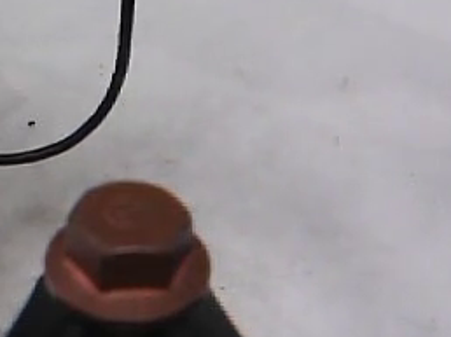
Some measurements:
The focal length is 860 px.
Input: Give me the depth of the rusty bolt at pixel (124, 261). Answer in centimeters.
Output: 9.5 centimeters.
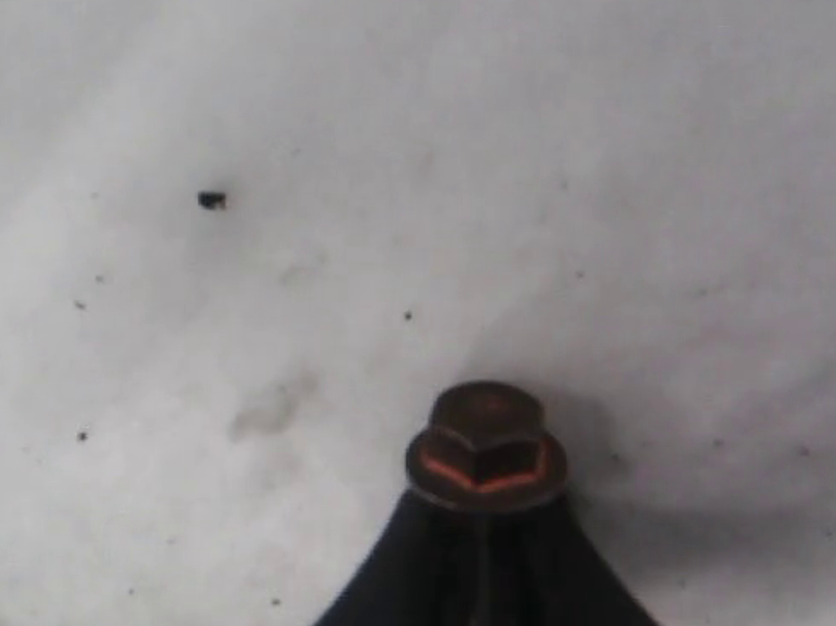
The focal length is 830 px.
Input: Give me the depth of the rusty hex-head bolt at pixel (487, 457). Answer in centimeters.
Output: 10.3 centimeters.
